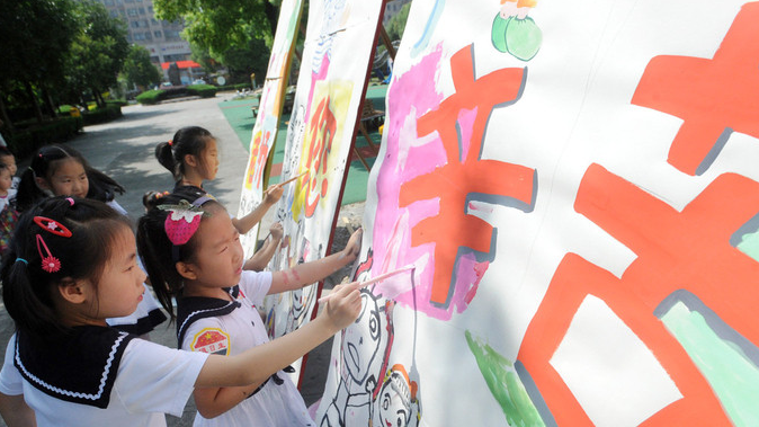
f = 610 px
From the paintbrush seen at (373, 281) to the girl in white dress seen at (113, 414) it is 551 millimeters.
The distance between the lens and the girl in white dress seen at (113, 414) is 1145 millimeters.
